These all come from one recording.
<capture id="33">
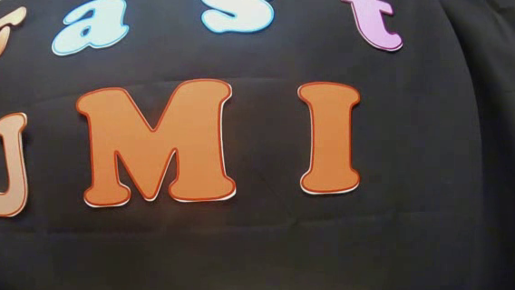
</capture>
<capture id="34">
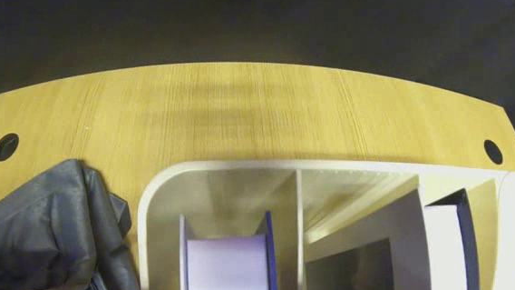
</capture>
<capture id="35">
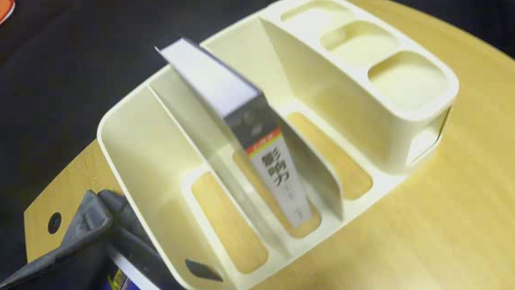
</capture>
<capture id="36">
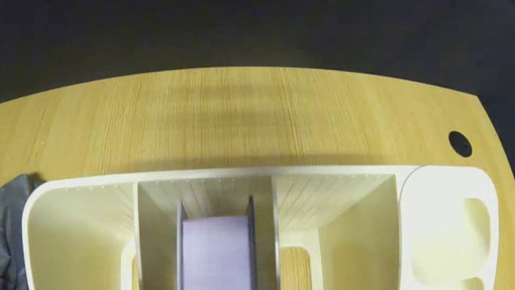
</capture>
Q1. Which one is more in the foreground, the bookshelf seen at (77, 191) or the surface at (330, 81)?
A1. the bookshelf seen at (77, 191)

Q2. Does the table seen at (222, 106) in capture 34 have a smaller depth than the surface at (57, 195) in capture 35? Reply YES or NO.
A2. YES

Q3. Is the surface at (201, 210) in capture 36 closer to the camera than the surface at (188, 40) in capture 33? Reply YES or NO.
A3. YES

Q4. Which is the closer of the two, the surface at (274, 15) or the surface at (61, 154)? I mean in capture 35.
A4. the surface at (274, 15)

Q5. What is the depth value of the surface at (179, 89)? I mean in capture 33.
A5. 64.0 centimeters

